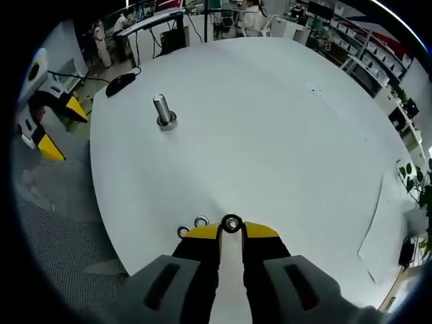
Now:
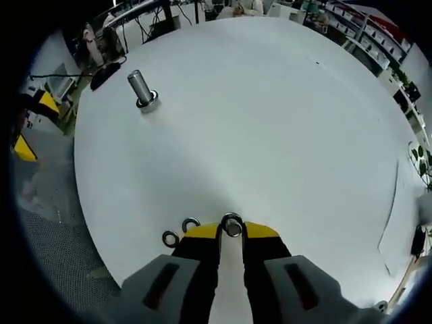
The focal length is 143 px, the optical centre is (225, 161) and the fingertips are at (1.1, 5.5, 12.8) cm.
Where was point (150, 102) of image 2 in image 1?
[169, 122]
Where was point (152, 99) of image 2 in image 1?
[171, 119]
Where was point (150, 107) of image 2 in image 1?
[169, 126]
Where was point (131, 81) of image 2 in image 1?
[156, 104]
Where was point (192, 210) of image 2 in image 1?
[201, 212]
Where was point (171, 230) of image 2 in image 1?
[184, 225]
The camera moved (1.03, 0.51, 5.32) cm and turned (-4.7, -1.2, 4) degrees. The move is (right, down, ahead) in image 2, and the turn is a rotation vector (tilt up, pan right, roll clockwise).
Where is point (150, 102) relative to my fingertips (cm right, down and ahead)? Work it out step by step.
Match in image 1: (169, 122)
Lens distortion: too large to triangulate
Depth ≈ 17.4 cm
Right of the camera ≈ -10.9 cm
Down from the camera ≈ -8.5 cm
From the fingertips = (right, down, depth) - fingertips = (-10.9, -8.5, 17.4) - (1.1, 5.5, 12.8) = (-12.0, -14.0, 4.6) cm
Between the fingers? no
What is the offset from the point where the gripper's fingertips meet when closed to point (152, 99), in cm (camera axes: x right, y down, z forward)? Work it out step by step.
Match in image 1: (171, 119)
Lens distortion: too large to triangulate
Depth ≈ 17.5 cm
Right of the camera ≈ -10.6 cm
Down from the camera ≈ -9.0 cm
From the fingertips = (right, down, depth) - fingertips = (-10.6, -9.0, 17.5) - (1.1, 5.5, 12.8) = (-11.7, -14.5, 4.7) cm
Between the fingers? no
